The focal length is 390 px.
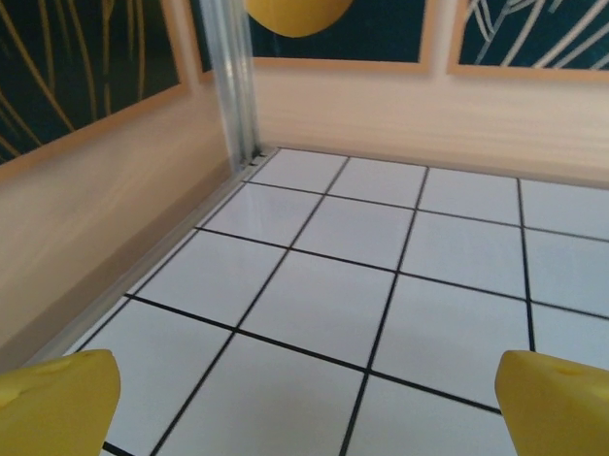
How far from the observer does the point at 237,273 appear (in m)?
0.333

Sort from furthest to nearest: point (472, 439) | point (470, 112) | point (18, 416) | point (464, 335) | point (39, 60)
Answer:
point (470, 112) → point (39, 60) → point (464, 335) → point (472, 439) → point (18, 416)

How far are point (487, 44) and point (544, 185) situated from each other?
0.165 m

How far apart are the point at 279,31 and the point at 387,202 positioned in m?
0.257

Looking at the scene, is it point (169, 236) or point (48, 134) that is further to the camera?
point (169, 236)

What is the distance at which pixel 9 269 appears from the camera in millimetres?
289

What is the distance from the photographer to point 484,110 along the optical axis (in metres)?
0.438

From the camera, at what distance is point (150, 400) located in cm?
24.0

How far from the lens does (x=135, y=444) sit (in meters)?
0.218

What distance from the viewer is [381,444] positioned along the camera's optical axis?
21.2 centimetres

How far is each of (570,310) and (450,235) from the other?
0.113m

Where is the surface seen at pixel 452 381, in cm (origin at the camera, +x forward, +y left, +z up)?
(24.1, -9.3, -9.7)

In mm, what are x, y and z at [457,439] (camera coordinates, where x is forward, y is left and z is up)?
(213, -86, -118)

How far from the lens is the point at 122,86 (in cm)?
36.6

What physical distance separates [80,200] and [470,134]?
1.392ft

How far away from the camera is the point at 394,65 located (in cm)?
44.9

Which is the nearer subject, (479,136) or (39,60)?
(39,60)
